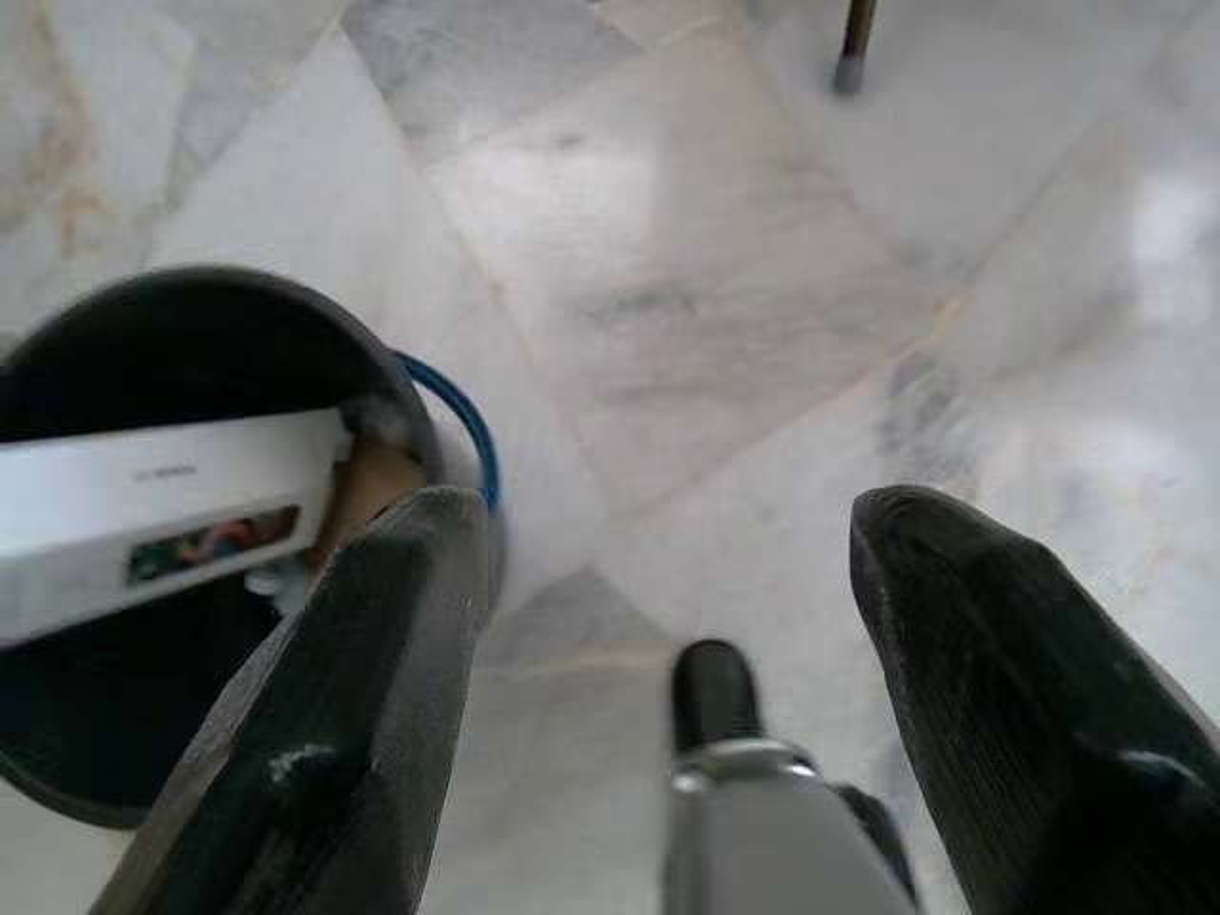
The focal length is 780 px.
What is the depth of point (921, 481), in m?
0.634
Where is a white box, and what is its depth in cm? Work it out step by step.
Position in the image: (164, 508)
Opposite edges: (163, 428), (180, 589)
Apparent span = √((180 − 163)² + (589 − 428)²) = 162 px
True span ≈ 11.1 cm
Depth = focal length × true span ÷ apparent span = 780 × 11.1 ÷ 162 = 53.4 cm
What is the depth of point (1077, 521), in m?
0.621
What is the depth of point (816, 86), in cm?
70.4
